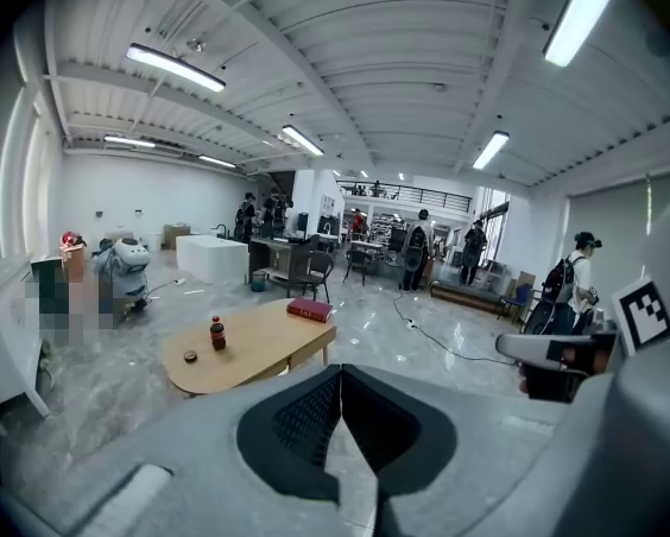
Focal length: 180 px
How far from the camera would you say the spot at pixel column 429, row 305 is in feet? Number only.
9.6

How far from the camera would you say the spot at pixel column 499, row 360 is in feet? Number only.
4.9

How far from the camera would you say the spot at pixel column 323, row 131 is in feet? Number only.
10.0

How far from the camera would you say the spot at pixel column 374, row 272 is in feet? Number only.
15.2

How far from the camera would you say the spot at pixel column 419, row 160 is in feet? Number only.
11.6

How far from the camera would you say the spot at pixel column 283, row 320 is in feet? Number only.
3.5

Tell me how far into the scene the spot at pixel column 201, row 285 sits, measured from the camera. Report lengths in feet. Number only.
7.6

